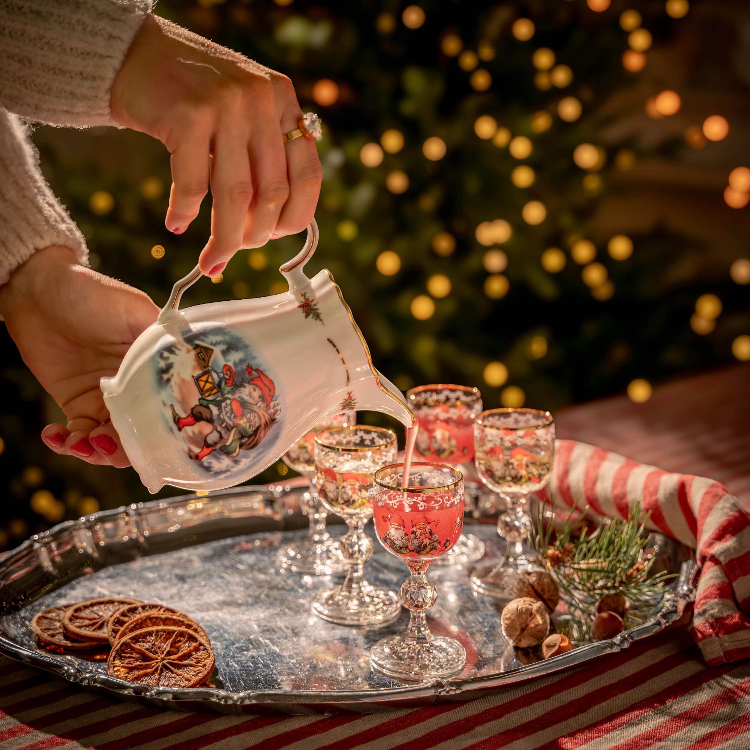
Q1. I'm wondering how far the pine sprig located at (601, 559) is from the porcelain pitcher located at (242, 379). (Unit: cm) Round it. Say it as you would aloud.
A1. twenty-seven centimetres

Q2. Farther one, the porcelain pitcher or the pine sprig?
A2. the pine sprig

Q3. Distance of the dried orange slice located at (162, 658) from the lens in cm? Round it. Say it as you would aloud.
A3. seventy centimetres

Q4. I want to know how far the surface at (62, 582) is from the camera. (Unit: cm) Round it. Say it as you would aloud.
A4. eighty-three centimetres

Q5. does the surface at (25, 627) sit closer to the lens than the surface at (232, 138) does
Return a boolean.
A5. false

